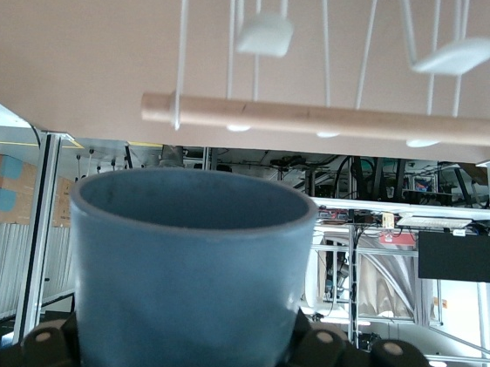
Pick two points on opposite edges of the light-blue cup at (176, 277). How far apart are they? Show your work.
Physical size ≈ 6.3 cm
Opposite edges: (76, 277), (303, 277)
Size in pixels = 303 − 76 = 227 px
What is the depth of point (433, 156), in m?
0.843
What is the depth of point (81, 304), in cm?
9.5
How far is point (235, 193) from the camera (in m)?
0.142
